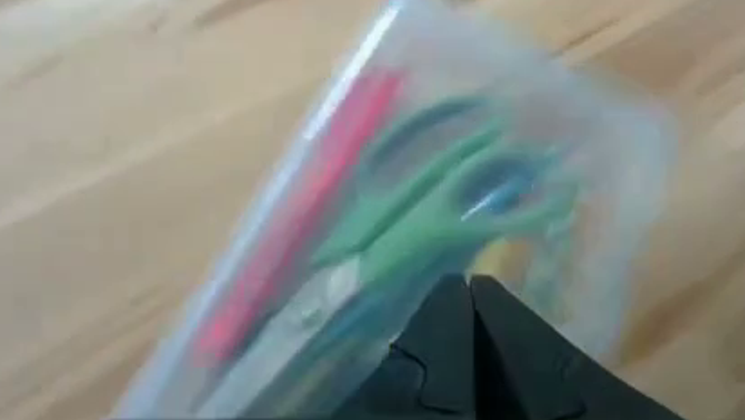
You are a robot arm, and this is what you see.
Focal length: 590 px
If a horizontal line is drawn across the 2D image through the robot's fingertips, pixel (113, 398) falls below it.
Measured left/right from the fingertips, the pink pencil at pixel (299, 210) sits 6 centimeters to the left.
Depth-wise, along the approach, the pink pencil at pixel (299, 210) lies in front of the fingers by 12 centimeters.
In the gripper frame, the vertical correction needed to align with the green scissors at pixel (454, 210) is 3 centimeters down.
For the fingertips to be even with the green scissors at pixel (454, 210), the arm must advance 13 centimeters.
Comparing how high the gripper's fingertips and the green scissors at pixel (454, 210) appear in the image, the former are lower.
